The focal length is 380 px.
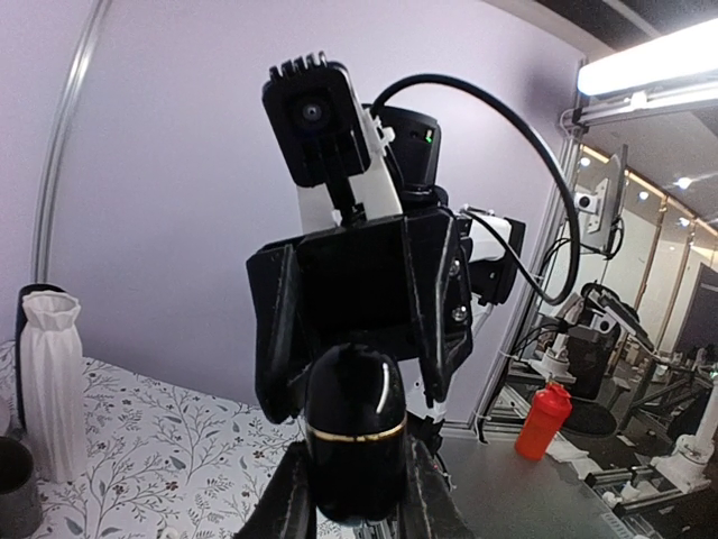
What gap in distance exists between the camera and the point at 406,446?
0.254ft

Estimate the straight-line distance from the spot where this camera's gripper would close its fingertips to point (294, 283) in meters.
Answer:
0.079

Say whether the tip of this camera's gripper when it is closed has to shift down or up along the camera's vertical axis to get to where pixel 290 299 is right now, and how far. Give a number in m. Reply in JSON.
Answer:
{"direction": "up", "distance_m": 0.039}

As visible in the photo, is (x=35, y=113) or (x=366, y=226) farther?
(x=35, y=113)

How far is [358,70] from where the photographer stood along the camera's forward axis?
2.136ft

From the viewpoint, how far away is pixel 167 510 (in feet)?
1.234

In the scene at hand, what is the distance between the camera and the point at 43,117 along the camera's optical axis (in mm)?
526

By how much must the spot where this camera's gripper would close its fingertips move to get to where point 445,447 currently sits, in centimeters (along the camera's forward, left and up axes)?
(61.6, -18.6, -32.4)

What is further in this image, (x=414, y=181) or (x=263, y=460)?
(x=263, y=460)

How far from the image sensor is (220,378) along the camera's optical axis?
726 mm

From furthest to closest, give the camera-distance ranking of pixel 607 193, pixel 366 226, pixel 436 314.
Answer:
pixel 607 193
pixel 366 226
pixel 436 314

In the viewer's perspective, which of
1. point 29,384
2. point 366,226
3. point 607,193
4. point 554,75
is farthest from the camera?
point 554,75

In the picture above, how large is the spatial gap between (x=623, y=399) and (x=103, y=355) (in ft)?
11.844

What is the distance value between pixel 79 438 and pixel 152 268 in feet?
1.257

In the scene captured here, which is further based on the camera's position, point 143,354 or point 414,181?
point 143,354

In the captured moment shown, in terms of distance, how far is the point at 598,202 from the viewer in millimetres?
695

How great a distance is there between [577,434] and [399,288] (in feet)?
6.957

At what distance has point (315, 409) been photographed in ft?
0.242

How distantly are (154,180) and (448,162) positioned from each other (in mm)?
562

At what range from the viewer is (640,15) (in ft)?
4.716

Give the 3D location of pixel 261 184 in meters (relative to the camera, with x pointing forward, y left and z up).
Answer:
(0.671, 0.169, 0.144)

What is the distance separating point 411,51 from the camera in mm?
654

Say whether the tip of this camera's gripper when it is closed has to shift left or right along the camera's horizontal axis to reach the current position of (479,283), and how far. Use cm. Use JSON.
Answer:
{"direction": "right", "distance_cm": 17.3}

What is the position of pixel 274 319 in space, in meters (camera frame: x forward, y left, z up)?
(0.129, 0.028, -0.019)

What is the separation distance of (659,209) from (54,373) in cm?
499.3

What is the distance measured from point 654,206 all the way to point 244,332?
4.602 m

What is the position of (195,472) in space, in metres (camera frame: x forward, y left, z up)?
(0.465, 0.230, -0.300)
